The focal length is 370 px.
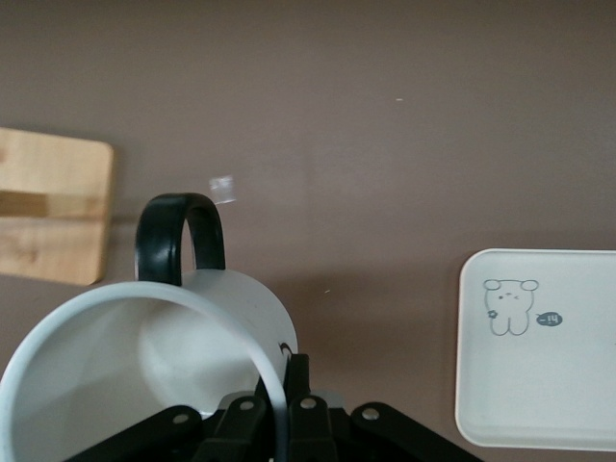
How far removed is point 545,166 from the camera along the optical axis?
0.408 meters

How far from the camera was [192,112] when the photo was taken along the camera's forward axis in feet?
1.363

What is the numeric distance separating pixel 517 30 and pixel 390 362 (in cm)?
39.2

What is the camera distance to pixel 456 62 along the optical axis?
1.331 ft

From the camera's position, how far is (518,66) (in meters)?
0.404

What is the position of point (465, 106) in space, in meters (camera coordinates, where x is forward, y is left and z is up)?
(0.408, -0.169, 0.142)

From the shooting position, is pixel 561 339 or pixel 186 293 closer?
pixel 186 293

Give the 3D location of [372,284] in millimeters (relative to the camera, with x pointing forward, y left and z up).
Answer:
(418, -68, -55)

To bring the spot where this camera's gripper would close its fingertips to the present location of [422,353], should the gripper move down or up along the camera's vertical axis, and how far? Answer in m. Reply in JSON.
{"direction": "down", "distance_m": 0.071}

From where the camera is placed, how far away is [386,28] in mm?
406

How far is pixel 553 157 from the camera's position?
407 millimetres

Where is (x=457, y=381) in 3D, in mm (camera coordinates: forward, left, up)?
(416, -165, -164)

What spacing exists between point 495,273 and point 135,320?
0.374 meters

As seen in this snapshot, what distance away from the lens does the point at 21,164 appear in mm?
415

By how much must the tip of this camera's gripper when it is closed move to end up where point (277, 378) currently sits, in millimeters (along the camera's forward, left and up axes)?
(-39, 1, 14)

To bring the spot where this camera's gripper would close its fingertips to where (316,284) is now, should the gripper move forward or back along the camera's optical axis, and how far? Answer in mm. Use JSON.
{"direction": "forward", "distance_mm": 256}

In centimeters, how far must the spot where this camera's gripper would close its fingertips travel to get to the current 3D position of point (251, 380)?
3.3

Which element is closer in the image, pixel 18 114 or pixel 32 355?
pixel 32 355

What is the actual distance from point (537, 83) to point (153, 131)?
42.8 centimetres

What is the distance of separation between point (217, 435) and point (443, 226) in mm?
364

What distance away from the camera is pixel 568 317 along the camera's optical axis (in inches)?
16.19

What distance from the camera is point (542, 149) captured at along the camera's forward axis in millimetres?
407

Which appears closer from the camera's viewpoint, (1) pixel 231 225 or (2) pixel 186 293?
(2) pixel 186 293

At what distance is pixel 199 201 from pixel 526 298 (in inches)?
15.60

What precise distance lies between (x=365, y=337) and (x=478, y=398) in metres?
0.145
